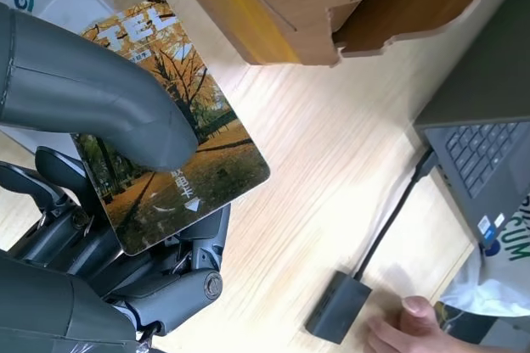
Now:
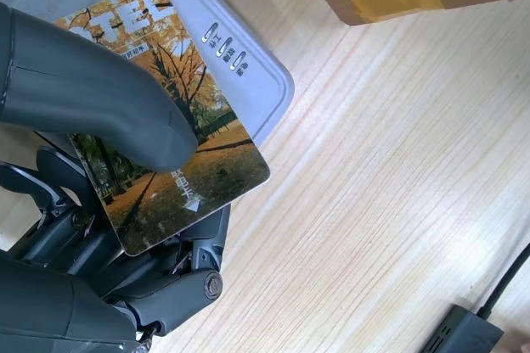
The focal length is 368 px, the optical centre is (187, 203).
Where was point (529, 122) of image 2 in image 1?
[380, 135]
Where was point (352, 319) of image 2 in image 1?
[262, 284]
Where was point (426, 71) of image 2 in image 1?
[307, 97]
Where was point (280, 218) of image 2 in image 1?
hidden
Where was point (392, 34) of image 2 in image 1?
[280, 72]
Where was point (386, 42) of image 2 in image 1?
[277, 76]
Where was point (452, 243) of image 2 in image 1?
[333, 223]
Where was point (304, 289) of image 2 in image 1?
[225, 261]
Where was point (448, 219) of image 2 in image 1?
[329, 205]
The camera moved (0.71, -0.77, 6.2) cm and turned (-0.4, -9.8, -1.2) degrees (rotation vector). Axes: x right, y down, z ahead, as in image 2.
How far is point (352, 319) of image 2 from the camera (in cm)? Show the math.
In image 1: (262, 284)
Lens distortion: small
Without the rotation = (262, 284) rotated by (0.4, 9.8, 1.2) degrees = (329, 288)
Parallax in y = 288 − 319 = -31 px
Pixels from centre = 288 − 203 = 85 px
Depth = (focal length × move down − pixels from centre × move ahead) / parallax = (368 × (-0.77) − 85 × 6.2) / (-31) = (-283.36 − 527) / (-31) = -810.36 / (-31) = 26.1 cm
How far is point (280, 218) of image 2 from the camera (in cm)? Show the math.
In image 1: hidden, so can't triangulate
Estimated depth ≈ 21.7 cm
